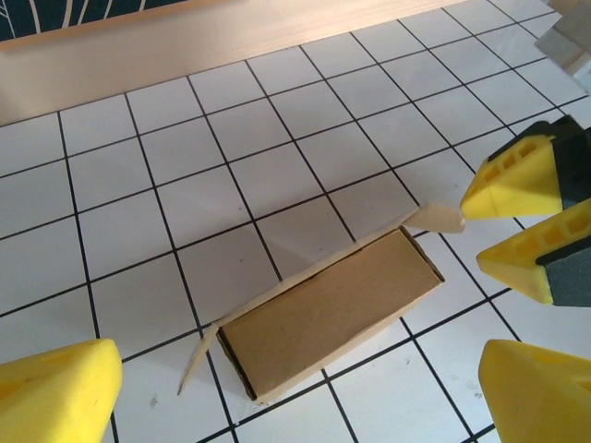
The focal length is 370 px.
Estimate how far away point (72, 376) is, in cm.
7.5
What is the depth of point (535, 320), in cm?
38.9
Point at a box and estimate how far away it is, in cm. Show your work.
Pixel: (323, 311)
Edge pixels: (235, 367), (420, 248)
Apparent size = sqrt((420 - 235)^2 + (367 - 248)^2) = 220 px
Real size: about 15.0 cm
Distance from the camera = focal length * real size / apparent size = 370 * 15.0 / 220 = 25.2 cm
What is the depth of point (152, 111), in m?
0.546
